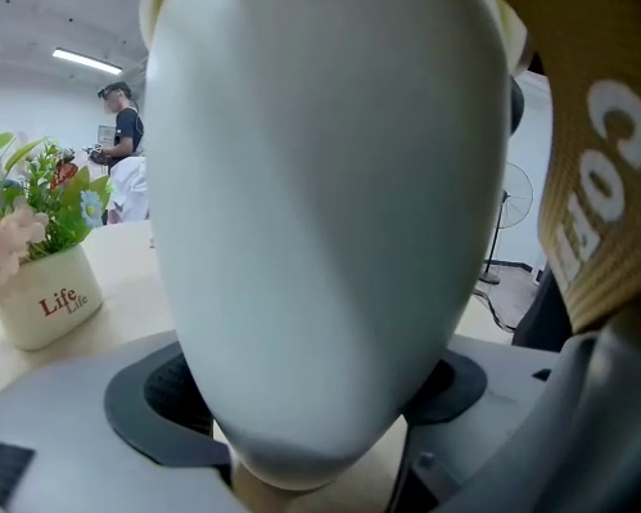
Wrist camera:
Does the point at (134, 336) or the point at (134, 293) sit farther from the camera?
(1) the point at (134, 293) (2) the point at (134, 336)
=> 1
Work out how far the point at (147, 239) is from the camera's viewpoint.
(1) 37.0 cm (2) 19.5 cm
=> 1
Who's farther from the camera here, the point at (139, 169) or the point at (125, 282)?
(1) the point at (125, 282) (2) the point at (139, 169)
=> 2
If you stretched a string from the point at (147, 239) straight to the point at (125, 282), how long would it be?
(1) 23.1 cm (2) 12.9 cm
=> 1
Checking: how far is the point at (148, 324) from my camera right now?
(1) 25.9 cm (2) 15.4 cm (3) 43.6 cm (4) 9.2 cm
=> 2
